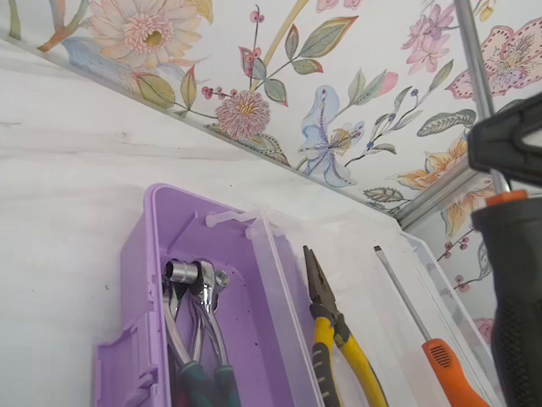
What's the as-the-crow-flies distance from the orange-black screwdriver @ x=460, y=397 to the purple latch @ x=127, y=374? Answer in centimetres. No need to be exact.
24 cm
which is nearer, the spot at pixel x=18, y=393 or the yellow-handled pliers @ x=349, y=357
The spot at pixel x=18, y=393
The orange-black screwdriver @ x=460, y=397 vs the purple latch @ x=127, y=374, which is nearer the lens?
The purple latch
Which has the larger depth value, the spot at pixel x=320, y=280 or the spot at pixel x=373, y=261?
The spot at pixel x=373, y=261
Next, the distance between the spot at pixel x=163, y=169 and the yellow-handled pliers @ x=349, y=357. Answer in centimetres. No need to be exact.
28 cm
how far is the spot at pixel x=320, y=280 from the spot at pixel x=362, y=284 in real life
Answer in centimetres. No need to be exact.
25 cm
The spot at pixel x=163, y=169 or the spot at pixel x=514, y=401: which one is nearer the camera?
The spot at pixel x=514, y=401
